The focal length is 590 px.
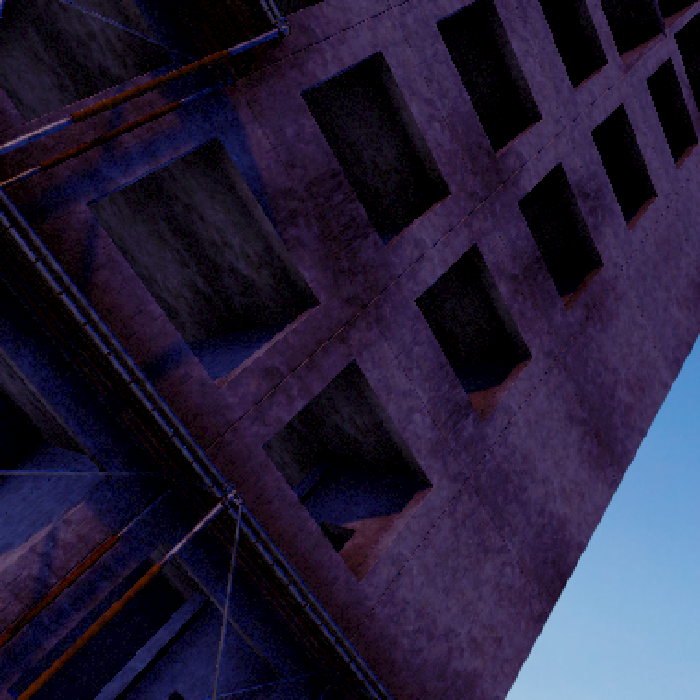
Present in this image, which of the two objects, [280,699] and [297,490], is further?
[297,490]

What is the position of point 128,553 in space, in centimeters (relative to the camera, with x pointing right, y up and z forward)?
(-277, -255, 745)

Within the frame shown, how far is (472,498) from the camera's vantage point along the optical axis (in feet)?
37.2

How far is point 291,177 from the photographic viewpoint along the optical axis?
934cm

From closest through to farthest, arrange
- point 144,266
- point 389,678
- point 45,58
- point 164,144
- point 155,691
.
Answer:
point 164,144 → point 389,678 → point 155,691 → point 45,58 → point 144,266

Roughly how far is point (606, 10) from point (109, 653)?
2381cm

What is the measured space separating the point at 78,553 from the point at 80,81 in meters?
8.56

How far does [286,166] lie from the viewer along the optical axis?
9292 mm

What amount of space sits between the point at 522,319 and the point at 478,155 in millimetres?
3574

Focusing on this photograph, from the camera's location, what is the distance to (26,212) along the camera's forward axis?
7046 millimetres

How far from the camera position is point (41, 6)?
10.4 meters

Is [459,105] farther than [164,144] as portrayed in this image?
Yes

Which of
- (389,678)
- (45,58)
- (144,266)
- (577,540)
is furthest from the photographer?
(144,266)

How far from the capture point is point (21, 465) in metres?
13.1

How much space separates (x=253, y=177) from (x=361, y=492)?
6.97m

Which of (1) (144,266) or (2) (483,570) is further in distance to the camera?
(1) (144,266)

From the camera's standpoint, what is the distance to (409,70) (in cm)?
1112

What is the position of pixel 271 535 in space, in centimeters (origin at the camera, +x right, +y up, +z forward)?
(-113, -272, 867)

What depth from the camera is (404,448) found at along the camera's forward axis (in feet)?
34.6

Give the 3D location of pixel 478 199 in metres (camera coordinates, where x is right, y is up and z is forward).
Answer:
(2.65, 3.08, 12.06)

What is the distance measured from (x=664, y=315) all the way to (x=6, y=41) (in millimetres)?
17373

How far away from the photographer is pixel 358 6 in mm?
10446

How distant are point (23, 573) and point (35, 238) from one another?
152 inches
